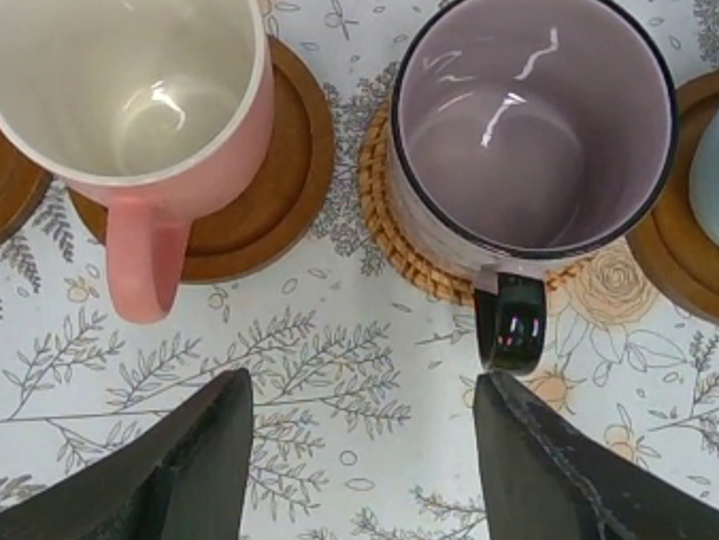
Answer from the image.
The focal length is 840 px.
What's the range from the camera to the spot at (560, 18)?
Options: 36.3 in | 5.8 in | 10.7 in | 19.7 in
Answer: 10.7 in
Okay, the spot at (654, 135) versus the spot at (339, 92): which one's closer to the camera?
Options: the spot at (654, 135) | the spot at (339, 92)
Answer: the spot at (654, 135)
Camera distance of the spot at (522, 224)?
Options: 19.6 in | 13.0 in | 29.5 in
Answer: 13.0 in
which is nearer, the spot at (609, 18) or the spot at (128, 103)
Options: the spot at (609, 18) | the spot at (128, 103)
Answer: the spot at (609, 18)
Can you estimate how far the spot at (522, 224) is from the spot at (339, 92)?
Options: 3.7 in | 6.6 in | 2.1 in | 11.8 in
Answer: 3.7 in
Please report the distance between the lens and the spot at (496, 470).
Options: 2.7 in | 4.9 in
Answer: 4.9 in
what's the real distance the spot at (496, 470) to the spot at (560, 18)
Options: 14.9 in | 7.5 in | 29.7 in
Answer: 7.5 in
